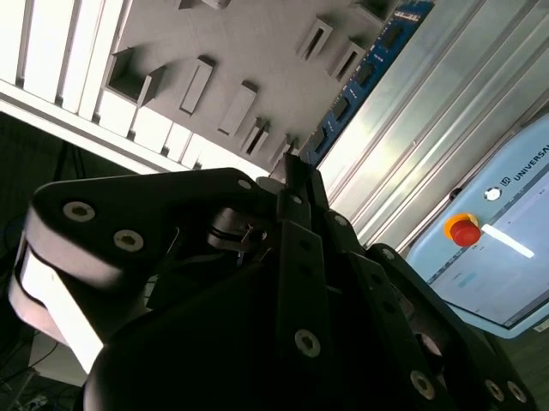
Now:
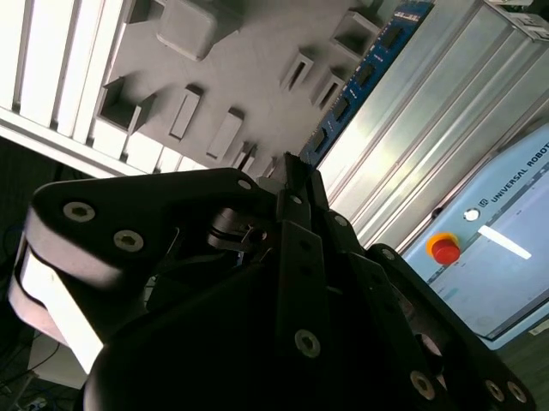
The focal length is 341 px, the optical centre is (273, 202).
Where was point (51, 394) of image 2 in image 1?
[51, 392]
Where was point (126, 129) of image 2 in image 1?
[135, 101]
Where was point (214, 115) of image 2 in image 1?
[226, 88]
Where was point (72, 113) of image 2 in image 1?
[78, 86]
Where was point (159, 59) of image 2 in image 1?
[170, 28]
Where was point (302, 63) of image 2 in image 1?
[320, 30]
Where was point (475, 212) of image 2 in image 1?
[497, 191]
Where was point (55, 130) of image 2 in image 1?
[60, 106]
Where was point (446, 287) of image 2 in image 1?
[463, 272]
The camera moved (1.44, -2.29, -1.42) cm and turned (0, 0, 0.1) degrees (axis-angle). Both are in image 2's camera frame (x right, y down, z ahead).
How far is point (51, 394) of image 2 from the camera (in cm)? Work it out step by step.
Same point in image 1: (51, 392)
Lens distortion: small
With the camera's turn undone = (51, 392) rotated by (0, 0, -0.1) degrees = (51, 392)
Shift in y = 392 - 394 = -2 px, too small to triangulate
Depth by eye ≈ 200.1 cm
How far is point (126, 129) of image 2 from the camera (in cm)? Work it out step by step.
Same point in image 1: (135, 101)
Lens distortion: small
With the camera's turn undone = (135, 101) rotated by (0, 0, -0.1) degrees = (135, 101)
Shift in y = 101 - 129 = -28 px
Pixels from centre = 101 - 202 = -101 px
Depth = (focal length · move down - pixels from centre · move ahead) / shift = (341 · (-2.29) - (-101) · (-1.42)) / (-28) = (-780.89 - 143.42) / (-28) = -924.31 / (-28) = 33.0 cm
